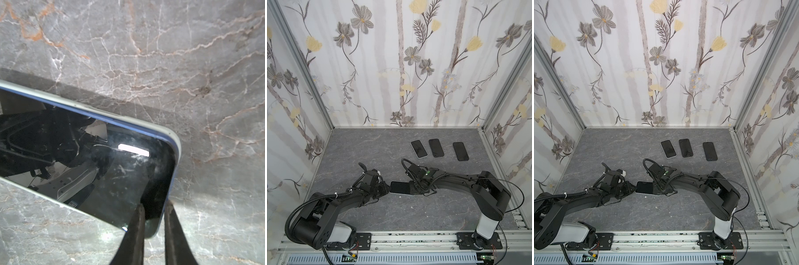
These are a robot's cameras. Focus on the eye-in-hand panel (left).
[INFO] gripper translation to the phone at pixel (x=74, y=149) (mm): left: 53; up: 29; forward: 23
